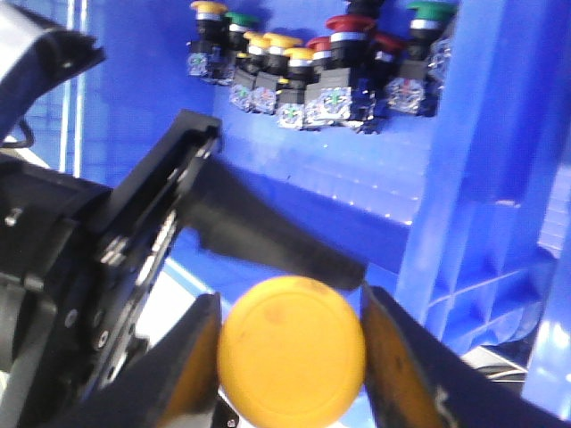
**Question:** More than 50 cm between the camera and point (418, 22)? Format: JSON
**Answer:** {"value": false}

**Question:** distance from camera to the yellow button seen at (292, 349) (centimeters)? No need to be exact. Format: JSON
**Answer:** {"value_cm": 9}

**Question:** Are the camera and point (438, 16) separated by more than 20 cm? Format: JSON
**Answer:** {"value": true}

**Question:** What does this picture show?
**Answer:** A black gripper holds a round orange object over blue plastic bins, one of which contains several push-button switches with coloured tops.

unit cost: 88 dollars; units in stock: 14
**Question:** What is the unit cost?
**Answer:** The unit cost is 88 dollars.

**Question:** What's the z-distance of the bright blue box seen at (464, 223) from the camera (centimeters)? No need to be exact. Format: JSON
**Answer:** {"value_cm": 17}

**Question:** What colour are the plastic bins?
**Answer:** The plastic bins are blue.

